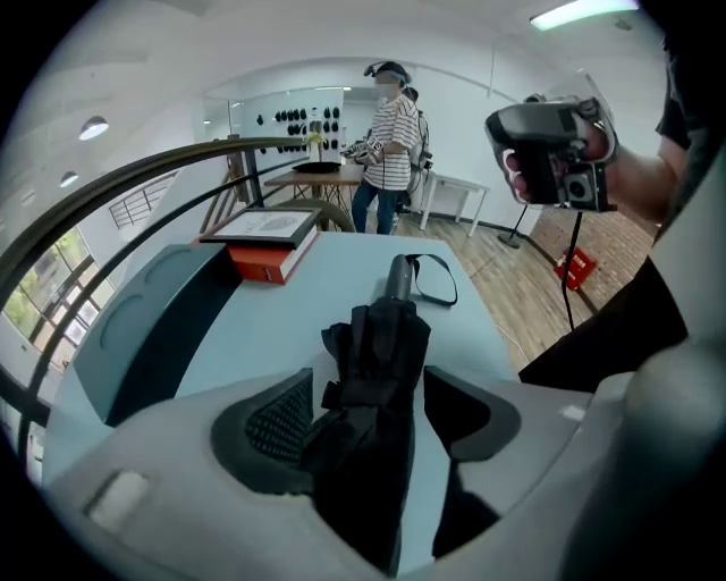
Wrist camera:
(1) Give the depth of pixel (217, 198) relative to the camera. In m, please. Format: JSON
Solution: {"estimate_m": 1.86}
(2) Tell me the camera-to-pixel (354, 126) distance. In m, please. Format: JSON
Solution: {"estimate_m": 2.85}
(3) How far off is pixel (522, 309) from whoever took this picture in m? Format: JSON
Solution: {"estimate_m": 1.25}
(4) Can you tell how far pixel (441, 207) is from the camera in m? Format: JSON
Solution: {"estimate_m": 2.47}
